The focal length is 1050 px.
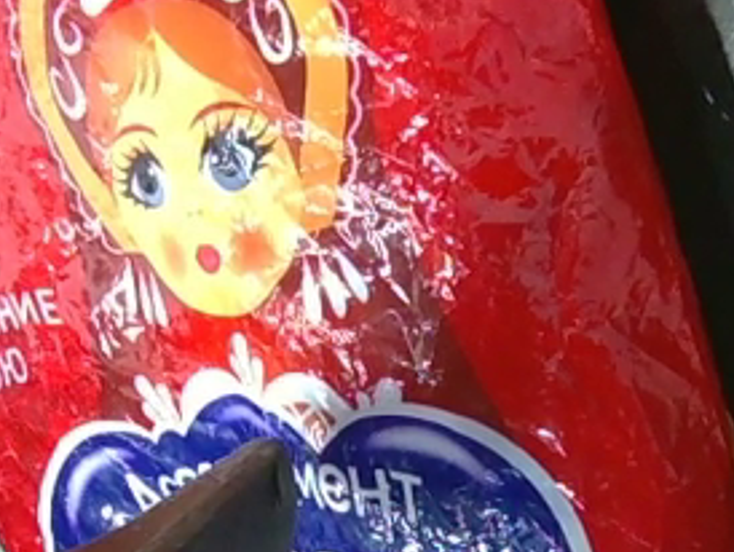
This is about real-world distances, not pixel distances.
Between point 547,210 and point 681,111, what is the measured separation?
0.028 meters

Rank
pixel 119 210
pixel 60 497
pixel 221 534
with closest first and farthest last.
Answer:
pixel 221 534
pixel 119 210
pixel 60 497

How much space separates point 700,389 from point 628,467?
14 mm

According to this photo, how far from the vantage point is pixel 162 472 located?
19.0 centimetres

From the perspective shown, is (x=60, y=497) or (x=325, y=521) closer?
(x=325, y=521)

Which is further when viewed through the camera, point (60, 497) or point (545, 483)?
point (60, 497)

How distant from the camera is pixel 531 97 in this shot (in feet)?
0.422

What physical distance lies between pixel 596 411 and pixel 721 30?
5.2 centimetres

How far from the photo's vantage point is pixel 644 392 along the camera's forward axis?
13.0 centimetres

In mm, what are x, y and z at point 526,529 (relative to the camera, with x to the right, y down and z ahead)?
(21, 33, 135)

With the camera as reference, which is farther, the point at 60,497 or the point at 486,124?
the point at 60,497

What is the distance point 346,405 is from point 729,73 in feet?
0.226

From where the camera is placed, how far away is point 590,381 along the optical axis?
13.0cm

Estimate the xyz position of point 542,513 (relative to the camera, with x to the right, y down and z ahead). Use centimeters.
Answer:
(2.3, 3.1, 13.3)

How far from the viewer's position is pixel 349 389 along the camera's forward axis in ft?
0.480

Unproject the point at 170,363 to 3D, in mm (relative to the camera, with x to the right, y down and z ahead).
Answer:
(-31, 14, 175)

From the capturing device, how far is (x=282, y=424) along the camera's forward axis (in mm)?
159

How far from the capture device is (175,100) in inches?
6.03

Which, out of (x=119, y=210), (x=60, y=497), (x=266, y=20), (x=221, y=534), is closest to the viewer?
(x=221, y=534)

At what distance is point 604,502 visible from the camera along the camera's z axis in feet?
0.428

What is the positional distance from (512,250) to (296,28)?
0.039m

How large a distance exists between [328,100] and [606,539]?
6.7 centimetres

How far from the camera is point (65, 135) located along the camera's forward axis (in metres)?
0.176
